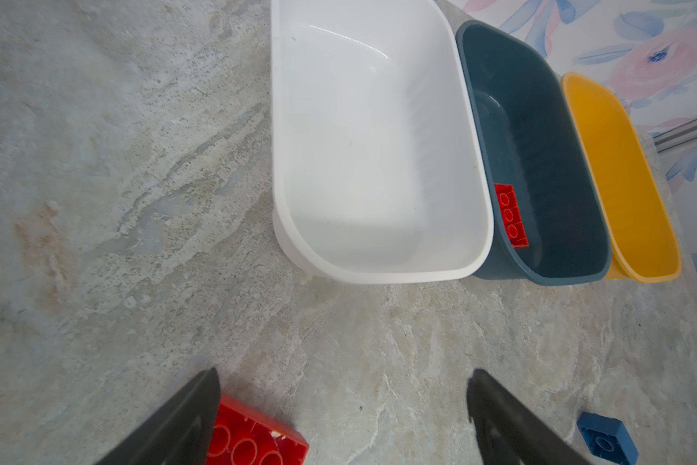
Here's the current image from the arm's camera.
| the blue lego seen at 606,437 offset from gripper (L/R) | right 0.255 metres |
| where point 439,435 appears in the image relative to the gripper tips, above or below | below |
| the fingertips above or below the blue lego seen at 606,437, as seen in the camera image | above |
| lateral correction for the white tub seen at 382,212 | right |
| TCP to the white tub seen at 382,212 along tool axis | 0.160 metres |
